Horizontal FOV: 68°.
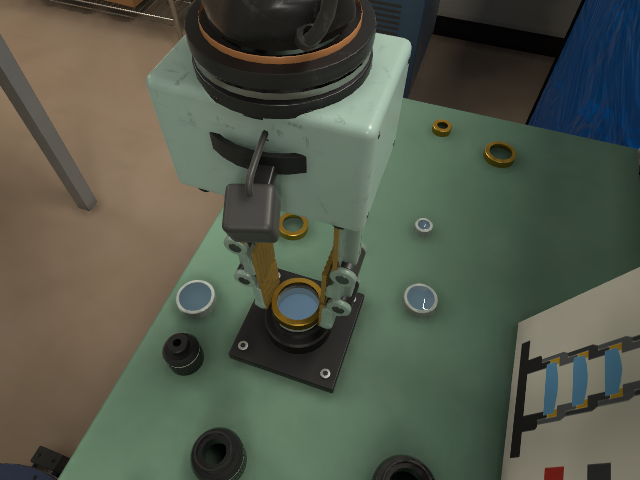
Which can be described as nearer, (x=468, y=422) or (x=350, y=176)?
(x=350, y=176)

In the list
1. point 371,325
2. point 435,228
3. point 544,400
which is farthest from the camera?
point 435,228

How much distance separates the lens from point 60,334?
56.54 inches

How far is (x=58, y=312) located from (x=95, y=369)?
0.246 m

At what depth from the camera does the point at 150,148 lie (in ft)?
6.254

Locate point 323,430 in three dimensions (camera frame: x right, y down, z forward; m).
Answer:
(0.003, 0.176, 0.438)

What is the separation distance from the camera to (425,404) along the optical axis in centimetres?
45.2

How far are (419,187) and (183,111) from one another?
0.425 m

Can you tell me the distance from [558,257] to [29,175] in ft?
6.230

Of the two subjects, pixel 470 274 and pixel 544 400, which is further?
pixel 470 274

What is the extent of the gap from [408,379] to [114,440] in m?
0.280

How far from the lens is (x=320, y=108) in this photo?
0.216 m

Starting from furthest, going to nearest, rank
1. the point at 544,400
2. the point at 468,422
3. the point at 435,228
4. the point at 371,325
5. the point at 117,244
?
the point at 117,244, the point at 435,228, the point at 371,325, the point at 468,422, the point at 544,400

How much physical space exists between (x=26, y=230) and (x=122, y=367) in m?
0.673

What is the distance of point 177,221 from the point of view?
169.1 cm

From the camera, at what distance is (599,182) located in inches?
24.44

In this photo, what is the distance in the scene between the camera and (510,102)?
208.7cm

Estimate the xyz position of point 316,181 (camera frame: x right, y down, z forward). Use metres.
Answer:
(-0.002, -0.030, 0.245)

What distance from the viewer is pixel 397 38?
0.820 feet

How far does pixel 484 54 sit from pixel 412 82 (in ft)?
1.835

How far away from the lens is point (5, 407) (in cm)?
130.9

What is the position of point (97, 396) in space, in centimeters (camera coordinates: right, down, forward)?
(-62.3, 43.8, 132.8)

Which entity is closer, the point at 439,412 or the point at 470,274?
the point at 439,412
